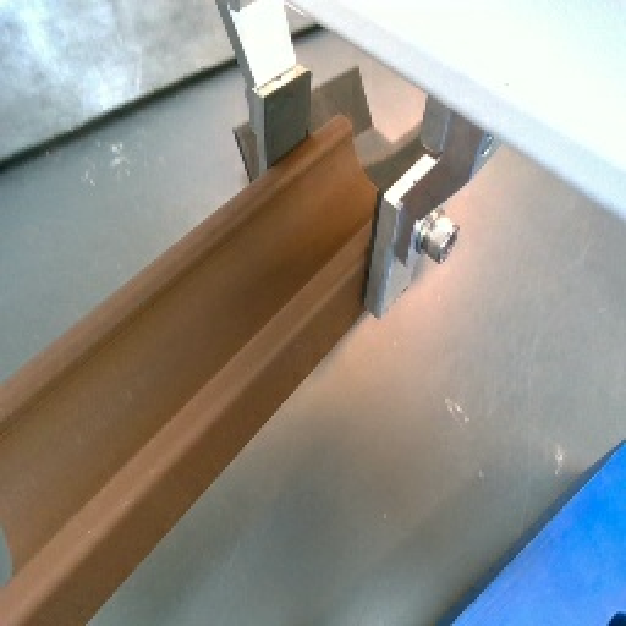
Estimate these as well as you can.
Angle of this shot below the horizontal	52°
